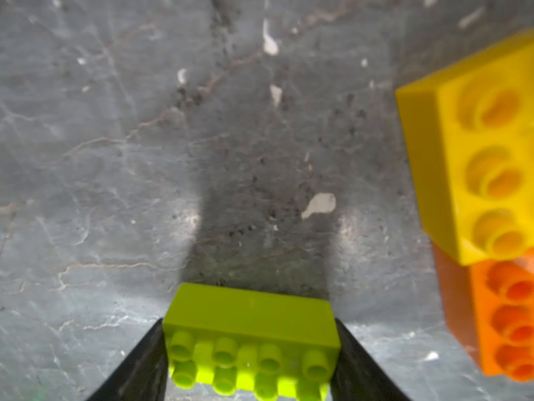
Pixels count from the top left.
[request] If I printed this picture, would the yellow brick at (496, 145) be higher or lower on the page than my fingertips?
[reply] In the picture, the yellow brick at (496, 145) appears higher than the fingertips.
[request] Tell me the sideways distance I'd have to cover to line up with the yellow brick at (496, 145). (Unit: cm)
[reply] 5.6 cm right, approximately.
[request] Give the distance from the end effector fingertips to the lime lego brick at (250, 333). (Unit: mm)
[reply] Distance is 17 mm.
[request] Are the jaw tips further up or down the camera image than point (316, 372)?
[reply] In the camera image, the jaw tips appear further up.
